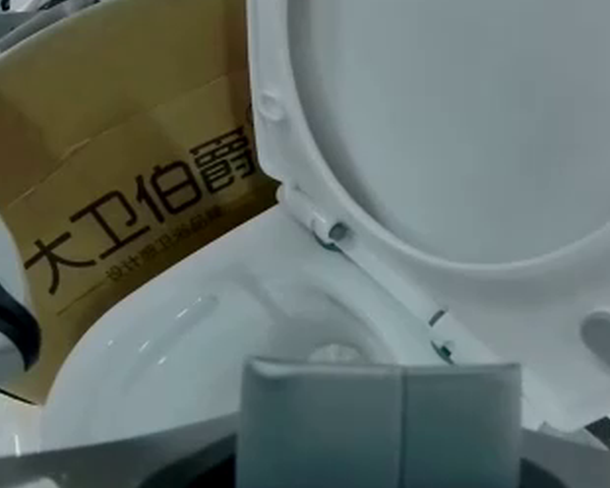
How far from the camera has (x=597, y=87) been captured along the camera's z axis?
70mm

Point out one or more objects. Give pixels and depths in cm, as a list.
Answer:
- open bowl [217, 339]: 37.5 cm

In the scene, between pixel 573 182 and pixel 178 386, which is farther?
pixel 178 386

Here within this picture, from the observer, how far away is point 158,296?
320 millimetres

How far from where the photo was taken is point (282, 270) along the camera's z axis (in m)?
0.324

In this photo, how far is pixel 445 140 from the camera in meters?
0.145

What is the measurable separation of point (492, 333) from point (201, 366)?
0.349m

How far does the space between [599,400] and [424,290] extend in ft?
0.461

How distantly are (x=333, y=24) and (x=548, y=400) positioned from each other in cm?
28.1

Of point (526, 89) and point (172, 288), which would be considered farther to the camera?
point (172, 288)

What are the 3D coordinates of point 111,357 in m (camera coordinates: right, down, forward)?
(-0.217, 0.119, 0.294)

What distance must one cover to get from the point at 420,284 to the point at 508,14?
0.181 m

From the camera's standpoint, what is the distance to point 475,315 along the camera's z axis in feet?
0.547

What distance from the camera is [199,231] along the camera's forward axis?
44.9 cm

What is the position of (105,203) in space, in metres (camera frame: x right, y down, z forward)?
(-0.251, -0.052, 0.348)

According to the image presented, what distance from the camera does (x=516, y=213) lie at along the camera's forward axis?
120 millimetres

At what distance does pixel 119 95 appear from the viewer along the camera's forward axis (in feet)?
0.958

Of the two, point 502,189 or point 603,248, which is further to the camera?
point 502,189
